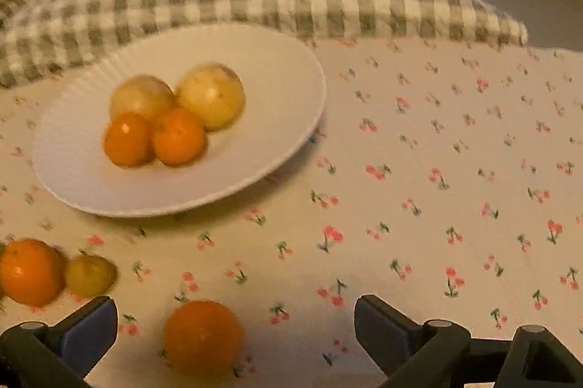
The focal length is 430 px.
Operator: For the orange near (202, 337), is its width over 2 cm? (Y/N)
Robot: Y
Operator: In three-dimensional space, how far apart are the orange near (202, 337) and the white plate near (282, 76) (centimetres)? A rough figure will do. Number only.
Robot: 20
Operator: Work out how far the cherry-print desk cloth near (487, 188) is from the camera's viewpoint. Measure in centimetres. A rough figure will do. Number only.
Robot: 26
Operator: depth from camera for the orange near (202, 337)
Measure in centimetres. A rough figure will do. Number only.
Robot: 19
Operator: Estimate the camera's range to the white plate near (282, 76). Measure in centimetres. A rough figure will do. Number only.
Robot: 31
